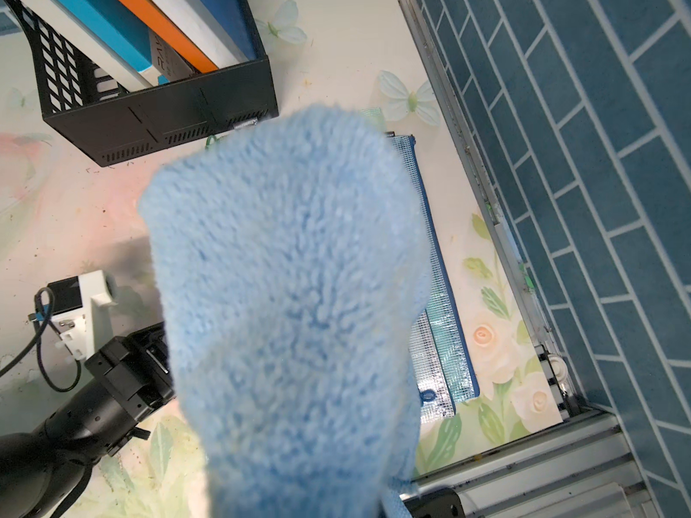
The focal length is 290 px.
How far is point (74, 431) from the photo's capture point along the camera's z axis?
222 millimetres

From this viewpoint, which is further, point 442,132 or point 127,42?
point 442,132

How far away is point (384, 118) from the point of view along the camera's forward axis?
0.450 metres

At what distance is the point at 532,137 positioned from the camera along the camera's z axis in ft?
1.318

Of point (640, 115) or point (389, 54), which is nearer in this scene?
point (640, 115)

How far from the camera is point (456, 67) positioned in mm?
512

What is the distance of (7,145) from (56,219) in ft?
0.452

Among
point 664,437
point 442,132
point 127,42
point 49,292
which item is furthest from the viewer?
point 442,132

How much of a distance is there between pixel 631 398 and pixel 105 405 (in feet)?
1.801

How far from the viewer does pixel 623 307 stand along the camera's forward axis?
1.123 ft

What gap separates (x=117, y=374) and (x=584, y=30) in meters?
0.538

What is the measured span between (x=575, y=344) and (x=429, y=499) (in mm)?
274

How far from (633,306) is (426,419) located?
247mm

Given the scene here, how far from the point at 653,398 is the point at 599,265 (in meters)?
0.139

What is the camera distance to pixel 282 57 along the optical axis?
45.5 centimetres

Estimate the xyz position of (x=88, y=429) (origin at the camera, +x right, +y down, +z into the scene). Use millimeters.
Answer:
(-218, 135, 227)

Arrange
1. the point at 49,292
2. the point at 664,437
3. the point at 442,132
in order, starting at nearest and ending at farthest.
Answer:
1. the point at 49,292
2. the point at 664,437
3. the point at 442,132

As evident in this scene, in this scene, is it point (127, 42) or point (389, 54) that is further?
point (389, 54)

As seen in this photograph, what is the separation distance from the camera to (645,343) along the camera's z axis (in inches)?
13.01

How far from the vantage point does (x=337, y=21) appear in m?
0.483

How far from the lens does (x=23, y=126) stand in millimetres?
388

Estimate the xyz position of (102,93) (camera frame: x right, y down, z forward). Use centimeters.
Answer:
(-36.9, -23.4, 41.3)

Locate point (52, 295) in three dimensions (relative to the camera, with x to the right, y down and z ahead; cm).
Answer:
(-27.5, 3.1, 25.0)
